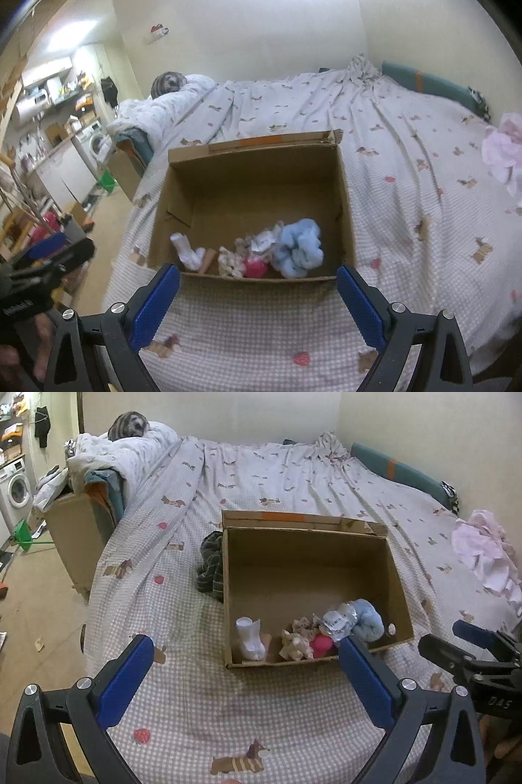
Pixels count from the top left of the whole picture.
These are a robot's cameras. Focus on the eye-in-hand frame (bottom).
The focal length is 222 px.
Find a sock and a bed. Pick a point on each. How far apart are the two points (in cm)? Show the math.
Sock: at (251, 639), depth ≈ 28.6 cm
Bed: at (284, 484), depth ≈ 91.6 cm
Difference across the image ≈ 49.7 cm
Depth difference = 91.6 - 28.6 = 63.0 cm
Total distance = √(difference across the image² + depth difference²) = √(49.7² + 63.0²) = 80.2 cm
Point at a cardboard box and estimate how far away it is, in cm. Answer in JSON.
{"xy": [307, 574], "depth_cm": 40.4}
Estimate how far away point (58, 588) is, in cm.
99.7
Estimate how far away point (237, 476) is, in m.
0.907
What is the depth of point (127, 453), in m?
0.551
